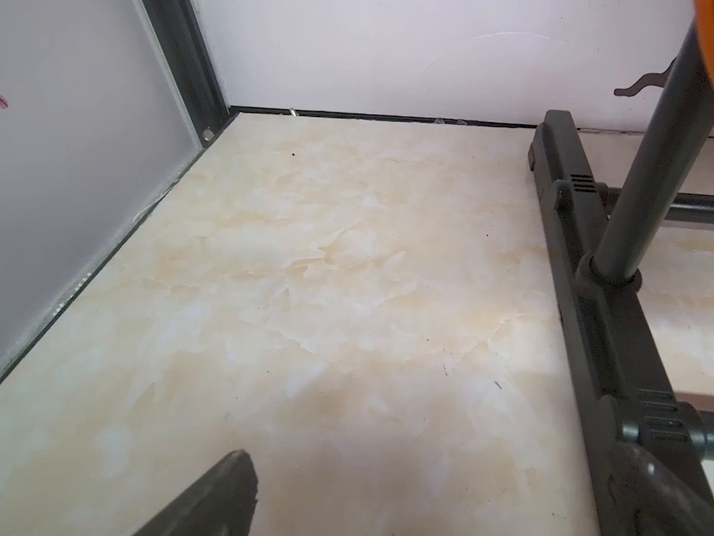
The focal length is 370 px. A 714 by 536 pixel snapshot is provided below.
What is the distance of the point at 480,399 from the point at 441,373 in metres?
0.02

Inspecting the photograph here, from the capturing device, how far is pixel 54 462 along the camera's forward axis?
195mm

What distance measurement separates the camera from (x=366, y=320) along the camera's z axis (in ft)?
0.74

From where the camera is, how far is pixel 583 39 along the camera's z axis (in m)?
0.34

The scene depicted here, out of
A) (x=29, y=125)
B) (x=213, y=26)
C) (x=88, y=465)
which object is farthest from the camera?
(x=213, y=26)

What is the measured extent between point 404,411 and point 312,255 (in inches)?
4.83

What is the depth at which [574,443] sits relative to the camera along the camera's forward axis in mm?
163

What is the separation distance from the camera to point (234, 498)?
9.5 centimetres

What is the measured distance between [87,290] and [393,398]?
0.668 ft

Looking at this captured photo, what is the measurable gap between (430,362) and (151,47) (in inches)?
15.47

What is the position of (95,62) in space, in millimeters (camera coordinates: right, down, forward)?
(-208, -157, 349)

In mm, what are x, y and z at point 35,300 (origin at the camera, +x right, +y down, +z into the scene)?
(-225, 22, 318)

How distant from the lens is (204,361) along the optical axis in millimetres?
221

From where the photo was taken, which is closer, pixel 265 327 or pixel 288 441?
pixel 288 441

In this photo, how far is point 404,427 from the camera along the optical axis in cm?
18.1

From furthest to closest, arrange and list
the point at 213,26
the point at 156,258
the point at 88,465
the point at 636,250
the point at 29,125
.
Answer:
the point at 213,26, the point at 29,125, the point at 156,258, the point at 88,465, the point at 636,250

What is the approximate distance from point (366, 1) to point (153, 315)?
32.5 cm

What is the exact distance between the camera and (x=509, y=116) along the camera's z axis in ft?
1.33

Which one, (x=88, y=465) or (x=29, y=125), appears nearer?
(x=88, y=465)

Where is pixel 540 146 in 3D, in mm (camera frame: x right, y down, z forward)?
(150, -92, 280)

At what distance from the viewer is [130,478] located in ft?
0.61

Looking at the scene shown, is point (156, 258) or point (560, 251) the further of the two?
point (156, 258)

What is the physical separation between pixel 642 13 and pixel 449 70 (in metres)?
0.20
